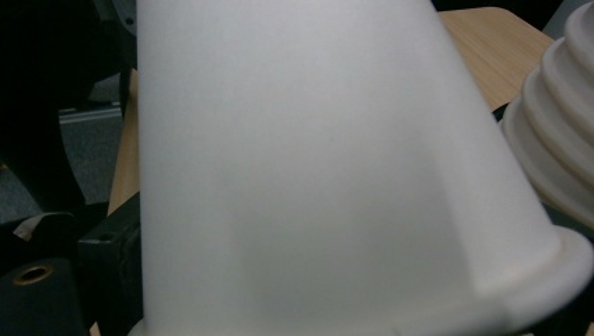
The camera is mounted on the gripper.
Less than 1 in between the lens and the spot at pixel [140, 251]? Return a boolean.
false
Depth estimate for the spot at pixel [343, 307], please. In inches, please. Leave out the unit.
2.0
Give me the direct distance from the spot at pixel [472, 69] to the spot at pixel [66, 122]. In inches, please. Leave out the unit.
55.1
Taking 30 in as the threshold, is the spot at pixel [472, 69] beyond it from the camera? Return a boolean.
false
